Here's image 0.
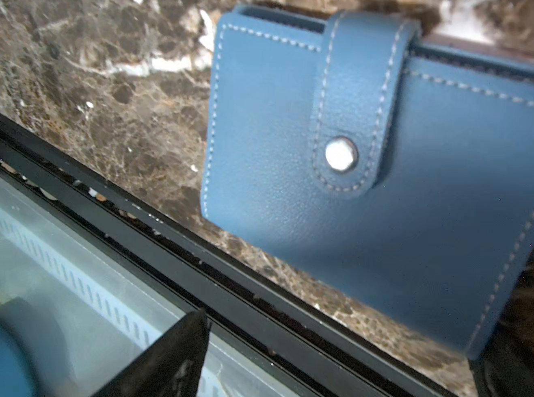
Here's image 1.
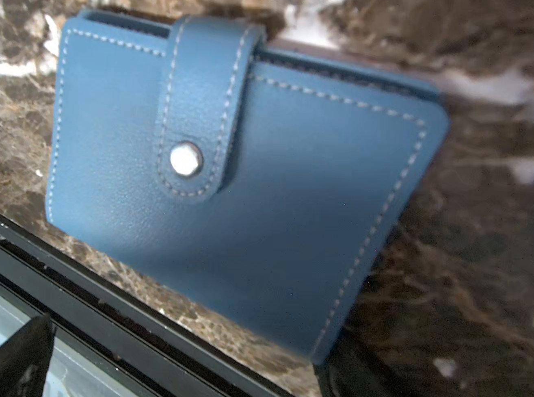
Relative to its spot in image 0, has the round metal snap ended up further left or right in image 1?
left
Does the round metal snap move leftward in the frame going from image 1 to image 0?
no
